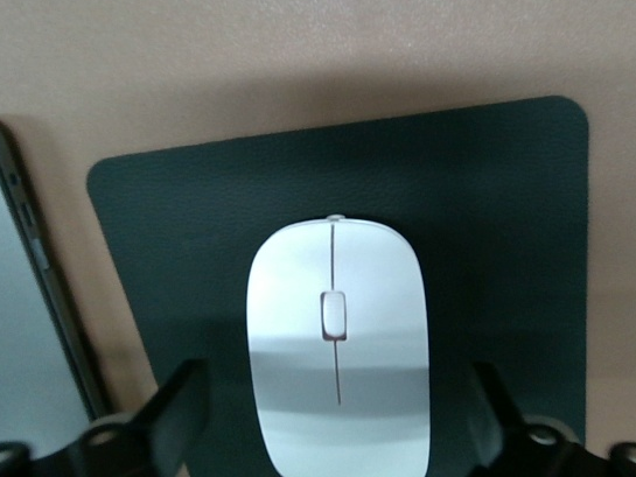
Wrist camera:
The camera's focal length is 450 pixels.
Estimate the vertical offset, in the gripper's frame, from the end-effector axis to the white mouse at <337, 343>. Report lengths in cm.
up: 1.7 cm

